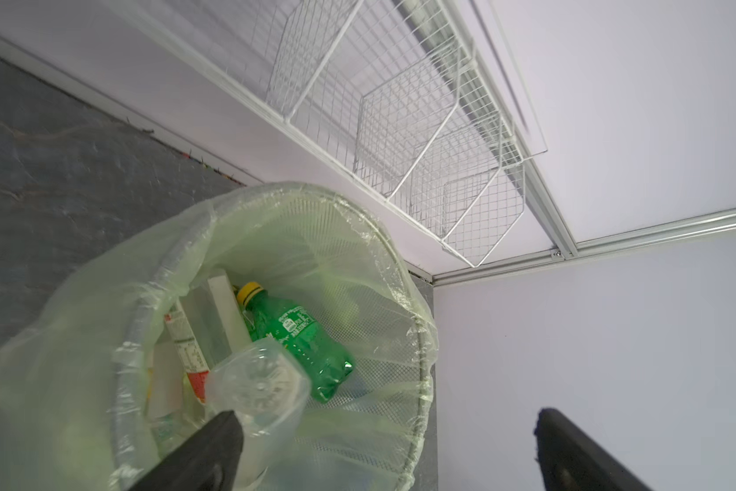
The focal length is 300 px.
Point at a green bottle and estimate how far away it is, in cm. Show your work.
Location: (302, 338)
Edges: (239, 288), (340, 383)
Size in the image = √((340 − 239)² + (383 − 288)²) = 139 px
True size ≈ 15.9 cm
Depth = focal length × true size ÷ size in the image = 300 × 15.9 ÷ 139 = 34.3 cm
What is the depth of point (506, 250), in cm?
78.8
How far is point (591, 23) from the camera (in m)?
0.30
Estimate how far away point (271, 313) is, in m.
0.34
